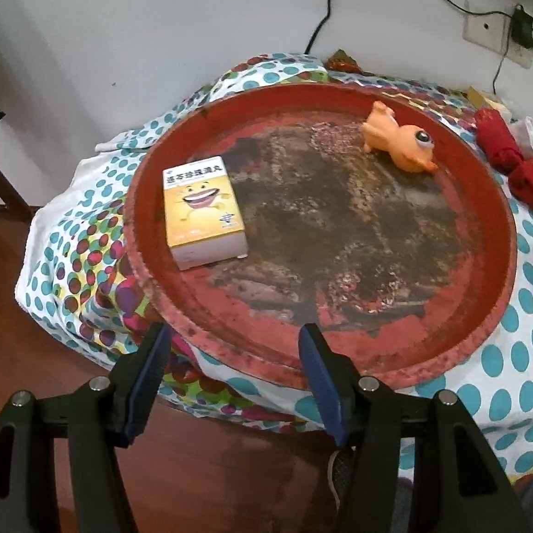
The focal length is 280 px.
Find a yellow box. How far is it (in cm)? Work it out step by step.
Pixel: (206, 232)
Edge pixels: (165, 220), (237, 205)
Apparent size = √((237 - 165)² + (220 - 205)²) = 74 px
Real size ≈ 5.0 cm
Distance from the camera = focal length × real size / apparent size = 280 × 5.0 / 74 = 18.9 cm
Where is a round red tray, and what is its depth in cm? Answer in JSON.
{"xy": [400, 263], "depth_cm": 17.8}
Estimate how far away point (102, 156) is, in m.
0.569
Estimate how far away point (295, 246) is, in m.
0.200
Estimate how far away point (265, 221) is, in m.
0.218
